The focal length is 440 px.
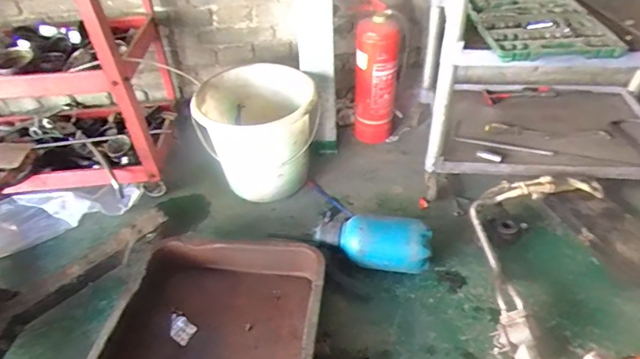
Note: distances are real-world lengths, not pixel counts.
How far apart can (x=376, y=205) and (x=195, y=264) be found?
51.5 centimetres

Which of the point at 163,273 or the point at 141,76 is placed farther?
the point at 141,76

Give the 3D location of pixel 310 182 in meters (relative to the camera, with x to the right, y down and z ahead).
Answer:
(-0.027, 0.008, 1.335)

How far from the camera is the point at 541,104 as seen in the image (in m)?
1.420

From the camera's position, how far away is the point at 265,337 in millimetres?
1025

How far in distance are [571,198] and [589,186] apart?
6.5cm

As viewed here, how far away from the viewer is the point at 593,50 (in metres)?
0.929

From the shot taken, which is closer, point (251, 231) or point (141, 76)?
point (251, 231)

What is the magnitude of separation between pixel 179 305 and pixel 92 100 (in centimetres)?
76.8

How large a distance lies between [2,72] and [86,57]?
21.4 cm

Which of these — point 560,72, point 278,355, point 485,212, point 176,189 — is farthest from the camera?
point 560,72

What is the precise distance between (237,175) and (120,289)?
1.418 ft

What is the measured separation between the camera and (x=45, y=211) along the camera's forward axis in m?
1.250

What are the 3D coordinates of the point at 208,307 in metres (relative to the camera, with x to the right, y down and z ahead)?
(-0.258, 0.297, 1.022)

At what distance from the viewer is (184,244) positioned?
1071 mm

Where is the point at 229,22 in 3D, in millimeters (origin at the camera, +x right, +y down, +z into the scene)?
(-279, -487, 1366)

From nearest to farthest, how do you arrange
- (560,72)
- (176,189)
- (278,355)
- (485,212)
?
(278,355) < (485,212) < (176,189) < (560,72)

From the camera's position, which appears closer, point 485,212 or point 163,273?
point 163,273

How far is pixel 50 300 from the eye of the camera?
1005mm

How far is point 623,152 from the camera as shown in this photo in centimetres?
120.0

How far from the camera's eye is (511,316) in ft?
3.006

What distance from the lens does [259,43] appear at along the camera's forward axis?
1.442 m

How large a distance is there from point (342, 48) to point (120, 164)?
30.20 inches
